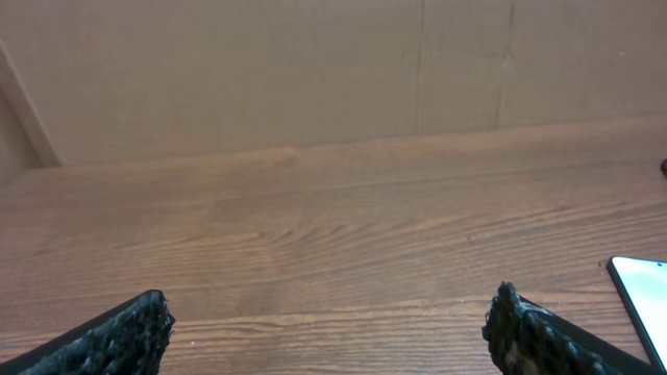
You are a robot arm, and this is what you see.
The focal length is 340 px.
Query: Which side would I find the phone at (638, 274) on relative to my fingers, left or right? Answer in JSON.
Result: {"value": "right"}
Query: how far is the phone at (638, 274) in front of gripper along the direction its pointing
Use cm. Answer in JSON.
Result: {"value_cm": 15.7}
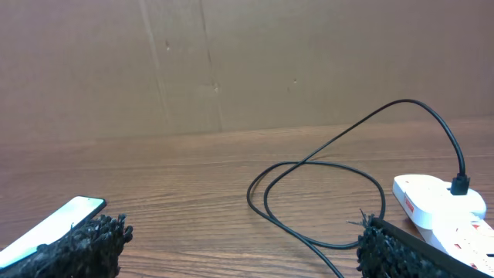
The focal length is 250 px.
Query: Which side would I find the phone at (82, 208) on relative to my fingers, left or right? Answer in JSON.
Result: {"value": "left"}
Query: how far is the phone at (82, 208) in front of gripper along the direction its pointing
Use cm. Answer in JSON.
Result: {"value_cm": 25.2}
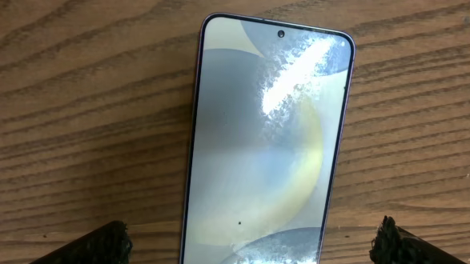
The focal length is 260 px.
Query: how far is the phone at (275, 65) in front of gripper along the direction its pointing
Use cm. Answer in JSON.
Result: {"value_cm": 6.4}
